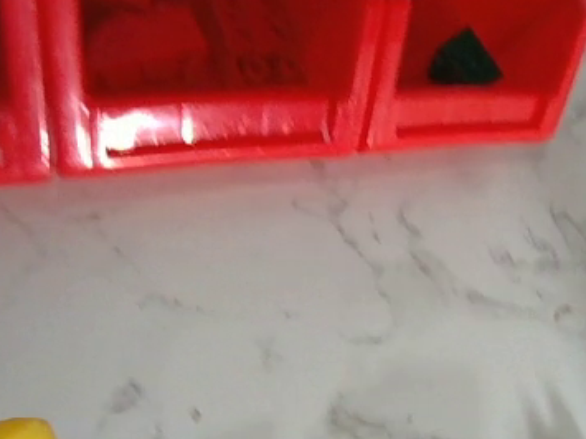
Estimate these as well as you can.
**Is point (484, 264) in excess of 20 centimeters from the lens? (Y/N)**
Y

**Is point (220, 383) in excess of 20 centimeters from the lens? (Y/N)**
Y

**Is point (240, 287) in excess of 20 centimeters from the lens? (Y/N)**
Y

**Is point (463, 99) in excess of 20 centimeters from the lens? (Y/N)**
Y

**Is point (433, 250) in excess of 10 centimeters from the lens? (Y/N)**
Y

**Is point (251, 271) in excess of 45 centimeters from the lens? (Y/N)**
N

